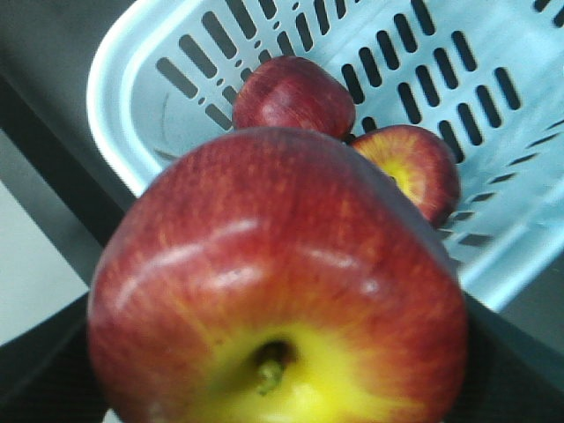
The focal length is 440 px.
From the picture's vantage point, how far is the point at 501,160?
12.48 inches

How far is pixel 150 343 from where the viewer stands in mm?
74

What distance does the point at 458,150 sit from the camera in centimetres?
32.2

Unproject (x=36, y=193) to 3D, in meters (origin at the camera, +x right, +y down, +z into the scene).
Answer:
(-0.160, -0.003, 0.282)

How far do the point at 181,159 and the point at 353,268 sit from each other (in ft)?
0.151

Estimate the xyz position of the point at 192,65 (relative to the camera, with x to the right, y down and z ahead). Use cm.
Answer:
(-5.1, -7.2, 24.0)

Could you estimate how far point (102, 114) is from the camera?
208 mm

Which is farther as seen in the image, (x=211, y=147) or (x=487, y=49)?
(x=487, y=49)

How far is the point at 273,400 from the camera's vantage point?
90 millimetres

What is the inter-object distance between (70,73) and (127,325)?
36.6 cm

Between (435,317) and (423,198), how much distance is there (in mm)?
189

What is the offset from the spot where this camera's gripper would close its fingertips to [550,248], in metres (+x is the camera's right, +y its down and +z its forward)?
(0.101, -0.011, 0.050)

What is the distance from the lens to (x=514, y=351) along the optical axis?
3.24 inches

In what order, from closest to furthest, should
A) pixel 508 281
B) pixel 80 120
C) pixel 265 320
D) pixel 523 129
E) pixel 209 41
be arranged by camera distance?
pixel 265 320 < pixel 508 281 < pixel 209 41 < pixel 523 129 < pixel 80 120

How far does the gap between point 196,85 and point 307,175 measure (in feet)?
0.635

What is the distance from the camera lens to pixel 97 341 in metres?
0.081

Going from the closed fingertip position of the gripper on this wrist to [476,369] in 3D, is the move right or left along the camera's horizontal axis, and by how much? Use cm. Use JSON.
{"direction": "right", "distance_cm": 3.8}

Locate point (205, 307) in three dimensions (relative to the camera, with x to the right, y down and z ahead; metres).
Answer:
(-0.013, 0.018, 0.071)

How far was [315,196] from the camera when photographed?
77 millimetres

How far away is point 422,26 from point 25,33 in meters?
0.340

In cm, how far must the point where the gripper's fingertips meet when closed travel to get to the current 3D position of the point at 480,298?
9.2

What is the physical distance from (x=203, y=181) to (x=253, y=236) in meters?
0.015

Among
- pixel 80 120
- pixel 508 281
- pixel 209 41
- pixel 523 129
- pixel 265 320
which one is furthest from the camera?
pixel 80 120

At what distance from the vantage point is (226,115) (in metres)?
0.300

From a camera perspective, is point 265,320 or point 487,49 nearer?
point 265,320

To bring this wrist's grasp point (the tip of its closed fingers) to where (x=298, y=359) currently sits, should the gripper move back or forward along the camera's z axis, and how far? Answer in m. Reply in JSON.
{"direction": "back", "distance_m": 0.034}

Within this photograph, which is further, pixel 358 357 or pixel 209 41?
pixel 209 41
